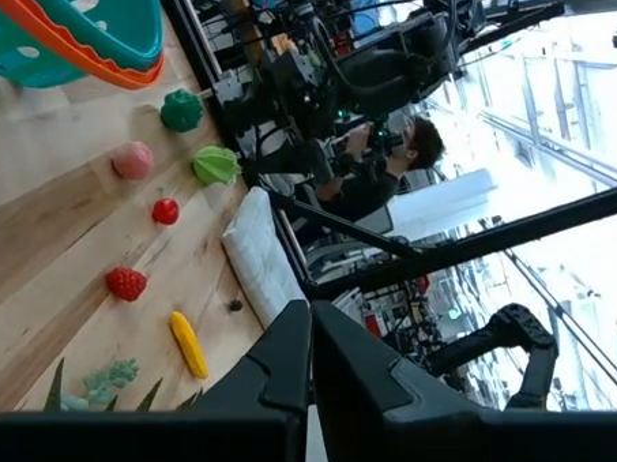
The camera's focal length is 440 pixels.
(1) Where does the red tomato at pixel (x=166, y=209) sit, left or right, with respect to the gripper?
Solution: Left.
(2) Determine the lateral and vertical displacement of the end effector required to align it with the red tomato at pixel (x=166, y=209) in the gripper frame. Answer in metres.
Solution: Left: 0.116 m; down: 0.055 m.
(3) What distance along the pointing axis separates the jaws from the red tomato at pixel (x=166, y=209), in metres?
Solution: 0.311 m.
